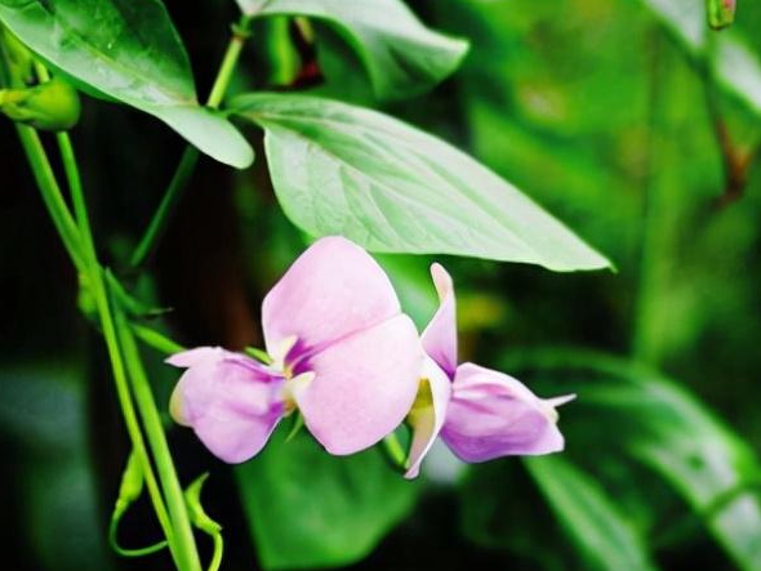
> What's the camera depth reading for the purple flower at 310,362, in cm? Number only.
20.9
> Tell me the distance from the viewpoint to the slender green stalk at 188,152. Answer in cm. Number only.
23.0
> Need depth of the green leaf at 400,187 from the camera. Answer in cm. Number only.
22.1
> Tell me: the spot at pixel 385,48 or the spot at pixel 179,507, which is nearer the camera?
spot at pixel 179,507
> What is the distance between the green leaf at 400,187 and the purple flower at 310,362, measured point to point, in cm? Number only.
2.7
> 10 centimeters: is the spot at pixel 108,58 farther than that from the camera? Reply YES or NO.
YES.
> depth of the spot at pixel 314,545
Answer in cm. Number only.
31.7
> Could you work out the distance between the slender green stalk at 188,152 and the spot at pixel 108,58, in cm? Number only.
1.6
